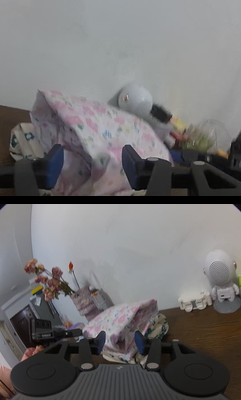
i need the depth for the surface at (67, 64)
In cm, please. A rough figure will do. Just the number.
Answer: 41
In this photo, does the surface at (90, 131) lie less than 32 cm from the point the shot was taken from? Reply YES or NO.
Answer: YES
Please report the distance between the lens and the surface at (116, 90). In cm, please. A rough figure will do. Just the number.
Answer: 53
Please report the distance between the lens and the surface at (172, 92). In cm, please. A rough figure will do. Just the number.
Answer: 70
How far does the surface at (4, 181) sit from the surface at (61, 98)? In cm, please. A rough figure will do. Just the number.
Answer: 15
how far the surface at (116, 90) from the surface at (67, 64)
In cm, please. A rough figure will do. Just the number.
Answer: 16
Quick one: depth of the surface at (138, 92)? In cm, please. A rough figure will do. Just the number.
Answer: 51
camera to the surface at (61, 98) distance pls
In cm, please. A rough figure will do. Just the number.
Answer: 23
